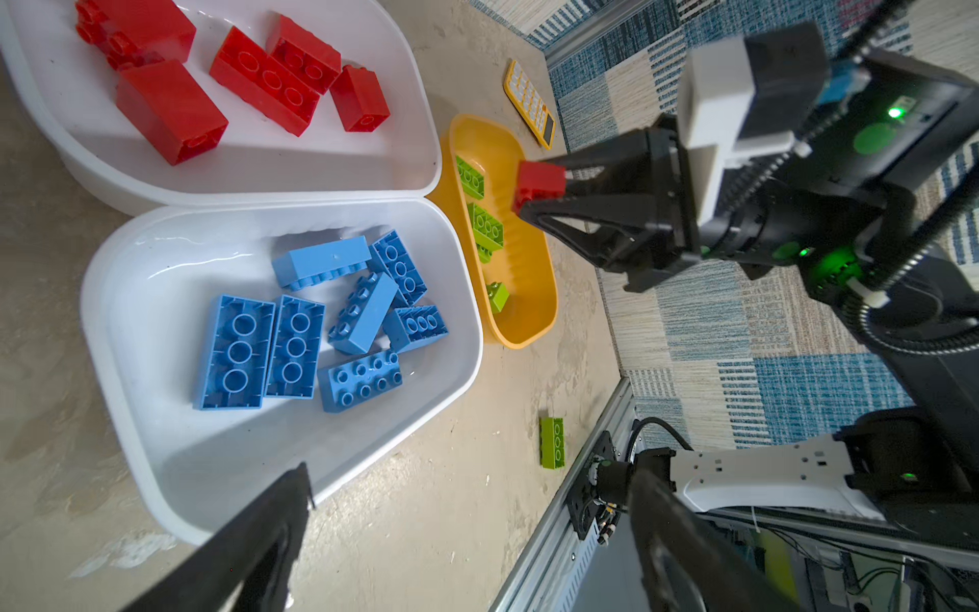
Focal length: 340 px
**Question:** the red lego at (246, 69) broader than 5 cm
(Y/N)
**Answer:** N

**Question:** Which is further into the scene, the green lego at (552, 426) or the blue lego at (239, 320)?
**Answer:** the green lego

**Question:** If you measured straight from the green lego at (552, 426) to the red lego at (246, 69) with a ruler, what would you get?
**Answer:** 49.1 cm

